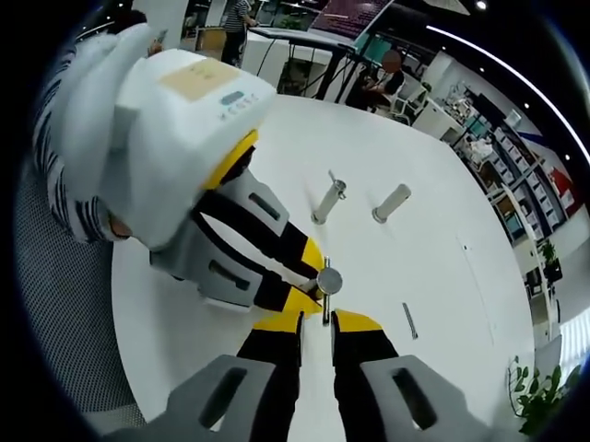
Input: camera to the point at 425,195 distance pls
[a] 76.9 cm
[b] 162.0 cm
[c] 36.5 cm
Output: [c]
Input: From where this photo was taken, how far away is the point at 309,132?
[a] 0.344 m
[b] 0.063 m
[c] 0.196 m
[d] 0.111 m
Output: [a]
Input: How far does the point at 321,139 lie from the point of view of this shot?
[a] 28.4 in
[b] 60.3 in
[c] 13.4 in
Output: [c]
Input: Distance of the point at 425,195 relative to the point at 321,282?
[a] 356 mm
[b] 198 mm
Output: [a]
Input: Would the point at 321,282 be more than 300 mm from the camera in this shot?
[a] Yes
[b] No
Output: [b]
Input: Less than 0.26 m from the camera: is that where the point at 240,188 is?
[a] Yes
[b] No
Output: [a]
